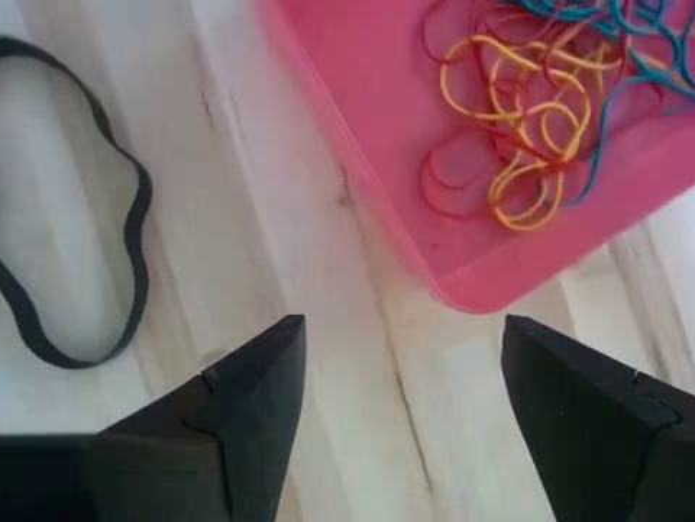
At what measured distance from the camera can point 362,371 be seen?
223 millimetres

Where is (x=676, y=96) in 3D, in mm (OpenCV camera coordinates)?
(175, -87, 240)

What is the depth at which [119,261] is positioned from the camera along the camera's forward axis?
21.5 cm

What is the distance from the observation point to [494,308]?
16.3 centimetres

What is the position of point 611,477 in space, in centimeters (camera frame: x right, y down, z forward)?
(3.9, 3.2, 6.7)

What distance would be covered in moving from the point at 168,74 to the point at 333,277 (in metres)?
0.12

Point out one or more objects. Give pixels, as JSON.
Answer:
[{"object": "black band", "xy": [45, 203]}]

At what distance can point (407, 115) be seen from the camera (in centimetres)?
22.9

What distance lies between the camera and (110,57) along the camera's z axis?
0.22 metres

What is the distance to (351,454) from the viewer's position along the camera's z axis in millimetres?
221

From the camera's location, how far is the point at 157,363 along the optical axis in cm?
21.5

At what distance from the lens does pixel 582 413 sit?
0.07 metres

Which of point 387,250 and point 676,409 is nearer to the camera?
point 676,409

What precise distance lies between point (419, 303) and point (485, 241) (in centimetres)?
4.5

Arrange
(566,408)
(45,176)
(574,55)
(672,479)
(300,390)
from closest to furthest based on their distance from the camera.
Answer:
(672,479), (566,408), (300,390), (45,176), (574,55)

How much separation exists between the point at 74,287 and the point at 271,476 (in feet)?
0.57

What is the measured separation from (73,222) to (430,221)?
0.537ft

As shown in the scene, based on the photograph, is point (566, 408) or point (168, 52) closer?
point (566, 408)
